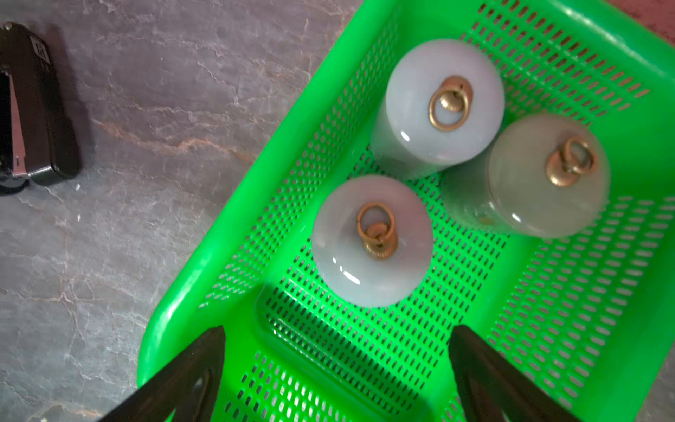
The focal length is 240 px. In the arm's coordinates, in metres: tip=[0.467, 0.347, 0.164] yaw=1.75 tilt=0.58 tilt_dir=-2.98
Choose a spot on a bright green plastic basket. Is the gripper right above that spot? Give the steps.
Bright green plastic basket: pixel (570, 304)
Where the gripper would land: (332, 280)
Error right in the picture: about 0.182 m
Error up in the picture: about -0.006 m
Picture right, in the arm's axes = (cos(yaw), sin(yaw)) = (cos(1.75), sin(1.75)) = (-0.178, 0.984)
Picture up, in the arm's axes = (-sin(yaw), cos(yaw)) = (-0.984, -0.178)
Move = error right * picture right + error up * picture up = 0.182 * (-0.178, 0.984) + (-0.006) * (-0.984, -0.178) = (-0.026, 0.180) m
Target = tip + move = (0.467, 0.347) + (-0.026, 0.180) = (0.441, 0.527) m
Distance to move = sqrt((-0.026)^2 + 0.180^2) = 0.182 m
Lined up (within 0.02 m)? 0.182 >= 0.02, so no
